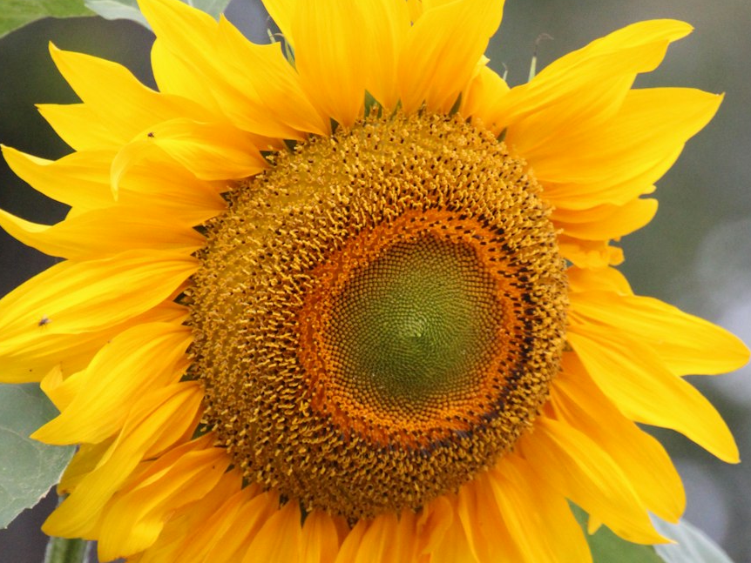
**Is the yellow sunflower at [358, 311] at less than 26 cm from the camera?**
No

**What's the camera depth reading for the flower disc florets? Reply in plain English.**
From the look of it, the flower disc florets are 51.6 cm from the camera.

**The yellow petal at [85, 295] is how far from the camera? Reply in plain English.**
The camera sees the yellow petal at [85, 295] at a depth of 48.2 cm.

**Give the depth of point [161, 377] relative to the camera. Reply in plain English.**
Relative to the camera, point [161, 377] sits at a depth of 49.9 cm.

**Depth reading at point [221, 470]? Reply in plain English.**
The estimated depth of point [221, 470] from the camera is 51.5 cm.

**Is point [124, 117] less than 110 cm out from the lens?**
Yes

